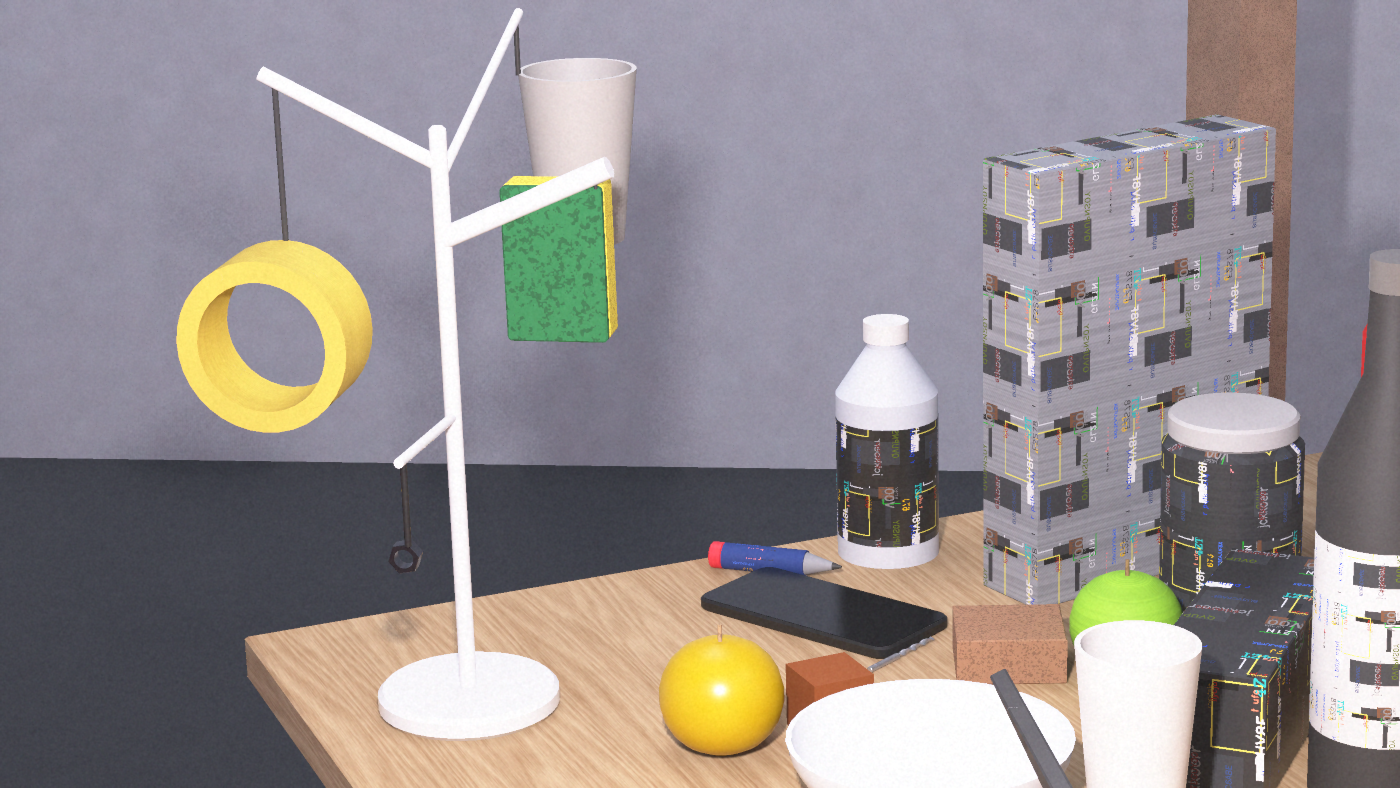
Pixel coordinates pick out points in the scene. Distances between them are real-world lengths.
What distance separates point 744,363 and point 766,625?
105.61 inches

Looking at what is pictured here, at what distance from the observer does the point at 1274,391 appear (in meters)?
3.360

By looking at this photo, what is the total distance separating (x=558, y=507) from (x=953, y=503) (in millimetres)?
583

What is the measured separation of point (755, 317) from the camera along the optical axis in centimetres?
455.8

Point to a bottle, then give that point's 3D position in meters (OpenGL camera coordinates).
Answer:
(887, 453), at (0.122, -0.039, -1.979)

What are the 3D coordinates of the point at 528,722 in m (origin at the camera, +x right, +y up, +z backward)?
(-0.100, -0.191, -1.766)

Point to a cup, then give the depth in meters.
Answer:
(581, 120), 1.851 meters

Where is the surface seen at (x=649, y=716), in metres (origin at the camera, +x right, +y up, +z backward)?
(-0.030, -0.190, -1.782)

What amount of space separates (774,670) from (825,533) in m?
2.634

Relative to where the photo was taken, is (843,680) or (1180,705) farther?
(843,680)

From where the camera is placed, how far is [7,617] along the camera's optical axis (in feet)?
13.528

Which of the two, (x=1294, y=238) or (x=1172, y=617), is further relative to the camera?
(x=1294, y=238)

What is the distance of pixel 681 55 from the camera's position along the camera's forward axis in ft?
14.605

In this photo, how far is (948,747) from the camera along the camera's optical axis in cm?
170.0

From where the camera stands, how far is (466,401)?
4658 mm

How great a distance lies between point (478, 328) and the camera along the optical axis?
4620 mm

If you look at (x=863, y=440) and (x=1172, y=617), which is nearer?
(x=1172, y=617)

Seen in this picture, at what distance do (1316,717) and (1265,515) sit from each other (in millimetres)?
209

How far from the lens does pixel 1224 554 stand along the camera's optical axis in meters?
1.826
